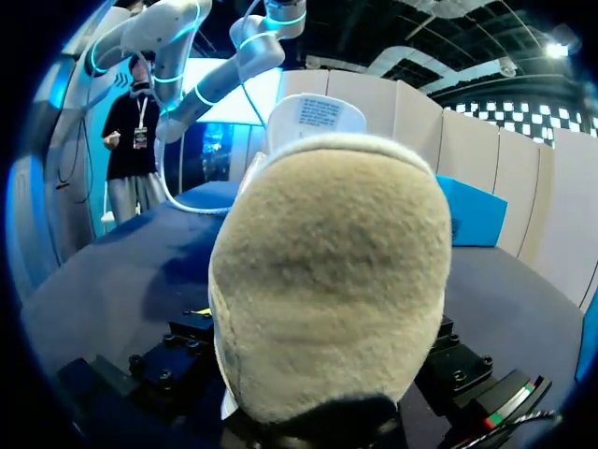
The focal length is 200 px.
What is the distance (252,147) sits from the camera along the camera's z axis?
1729 mm

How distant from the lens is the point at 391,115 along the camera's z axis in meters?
1.538

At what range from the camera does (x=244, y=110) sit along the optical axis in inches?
57.82

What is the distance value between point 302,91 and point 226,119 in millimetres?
782

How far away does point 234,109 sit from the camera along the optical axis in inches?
56.02

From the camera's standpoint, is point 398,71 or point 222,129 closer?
point 222,129

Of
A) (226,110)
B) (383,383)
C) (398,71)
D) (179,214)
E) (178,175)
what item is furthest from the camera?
(398,71)

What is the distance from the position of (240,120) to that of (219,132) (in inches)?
16.81

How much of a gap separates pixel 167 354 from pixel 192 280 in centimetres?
13.9

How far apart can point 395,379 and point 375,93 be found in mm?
2075

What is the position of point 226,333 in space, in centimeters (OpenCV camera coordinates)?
(-2.5, 3.0, 4.8)

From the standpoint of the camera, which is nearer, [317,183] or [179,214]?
[317,183]

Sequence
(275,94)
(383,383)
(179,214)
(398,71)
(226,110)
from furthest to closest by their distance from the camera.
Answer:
1. (398,71)
2. (275,94)
3. (226,110)
4. (179,214)
5. (383,383)

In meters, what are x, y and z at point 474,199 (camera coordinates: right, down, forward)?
(0.361, -0.068, 0.326)

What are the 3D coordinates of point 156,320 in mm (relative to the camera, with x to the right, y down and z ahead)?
(-124, 72, 107)

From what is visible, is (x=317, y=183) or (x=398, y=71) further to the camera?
(x=398, y=71)

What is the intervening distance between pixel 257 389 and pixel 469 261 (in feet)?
1.318

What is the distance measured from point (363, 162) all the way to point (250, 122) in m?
1.877

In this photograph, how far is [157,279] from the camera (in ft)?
0.501

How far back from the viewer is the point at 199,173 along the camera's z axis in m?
1.805

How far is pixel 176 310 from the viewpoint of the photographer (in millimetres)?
125

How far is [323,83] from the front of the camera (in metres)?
1.541

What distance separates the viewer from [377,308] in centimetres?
4.4
